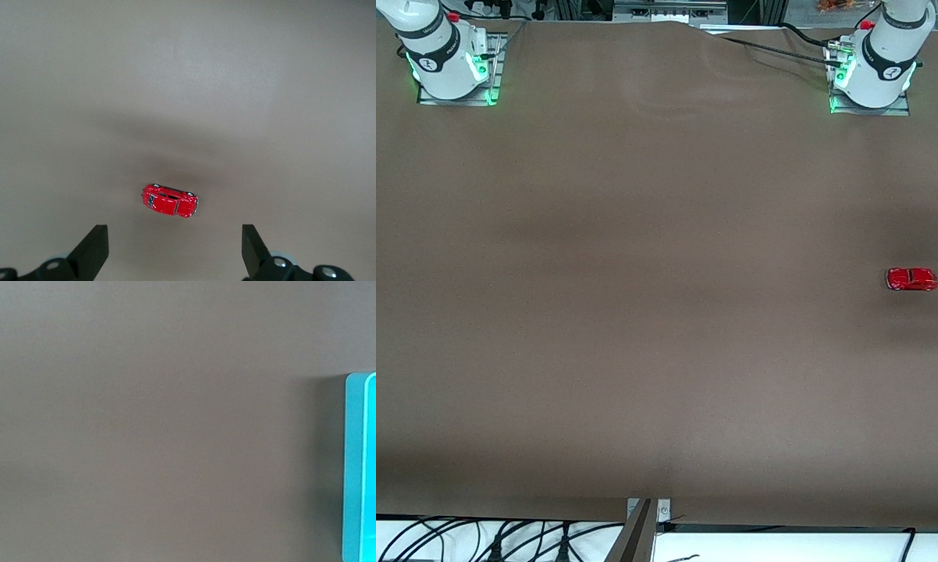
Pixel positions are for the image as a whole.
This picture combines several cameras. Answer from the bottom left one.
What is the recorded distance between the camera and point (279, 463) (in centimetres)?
60.3

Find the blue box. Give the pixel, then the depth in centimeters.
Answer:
(354, 491), 54.6 centimeters

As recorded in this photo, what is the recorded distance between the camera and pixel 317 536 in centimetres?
62.4

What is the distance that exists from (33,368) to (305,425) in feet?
1.322

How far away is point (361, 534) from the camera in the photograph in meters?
0.515

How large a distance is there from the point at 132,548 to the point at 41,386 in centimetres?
28.6

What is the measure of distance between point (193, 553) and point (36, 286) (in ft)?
1.506

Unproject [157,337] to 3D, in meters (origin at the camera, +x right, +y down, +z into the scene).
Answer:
(-0.042, -0.117, 0.574)

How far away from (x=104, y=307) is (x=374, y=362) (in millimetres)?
388

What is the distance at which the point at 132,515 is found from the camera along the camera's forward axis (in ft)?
2.075

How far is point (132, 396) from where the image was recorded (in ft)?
1.945

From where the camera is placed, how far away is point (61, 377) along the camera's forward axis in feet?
1.943

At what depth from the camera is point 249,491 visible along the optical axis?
61.4 cm

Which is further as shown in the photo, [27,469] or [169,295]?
[27,469]

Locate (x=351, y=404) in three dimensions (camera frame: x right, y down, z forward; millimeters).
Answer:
(223, -23, 544)

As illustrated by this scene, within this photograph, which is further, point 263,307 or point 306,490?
point 306,490

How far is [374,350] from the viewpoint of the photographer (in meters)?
0.562
